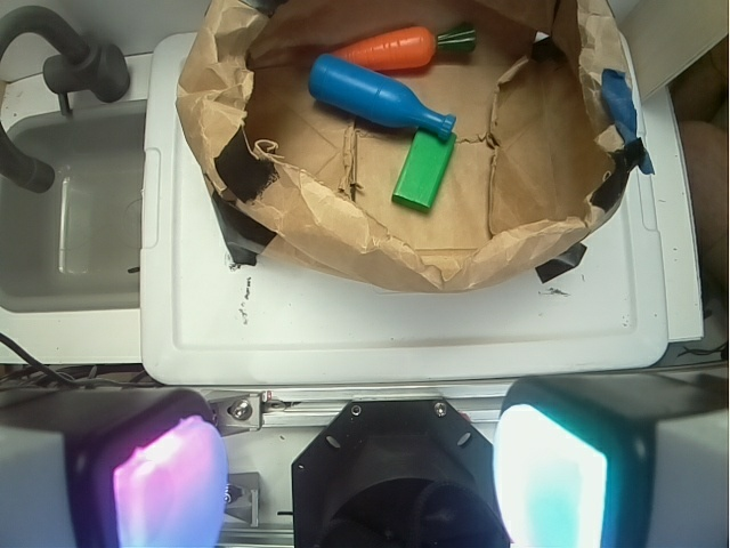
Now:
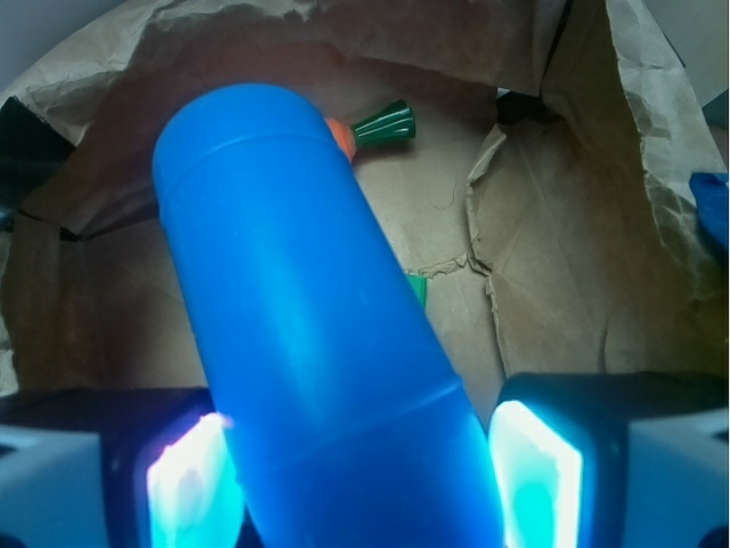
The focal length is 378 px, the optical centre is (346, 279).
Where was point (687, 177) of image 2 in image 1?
[600, 71]
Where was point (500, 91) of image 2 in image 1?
[537, 38]
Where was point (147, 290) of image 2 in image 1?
[282, 108]
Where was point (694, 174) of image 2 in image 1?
[604, 69]
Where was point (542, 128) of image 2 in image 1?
[557, 67]
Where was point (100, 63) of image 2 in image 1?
out of view
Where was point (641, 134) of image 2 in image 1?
[582, 47]
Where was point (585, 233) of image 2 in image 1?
[568, 141]
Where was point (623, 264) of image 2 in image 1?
[586, 162]
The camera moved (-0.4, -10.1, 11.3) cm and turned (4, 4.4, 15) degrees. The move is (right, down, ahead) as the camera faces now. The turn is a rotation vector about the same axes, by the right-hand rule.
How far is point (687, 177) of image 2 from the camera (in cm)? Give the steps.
Match in image 1: (600, 71)
Lens distortion: too large to triangulate
Depth by eye: about 9.6 cm
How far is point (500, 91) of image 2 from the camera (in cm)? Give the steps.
Match in image 1: (537, 38)
Lens distortion: too large to triangulate
Depth by eye: about 19.3 cm
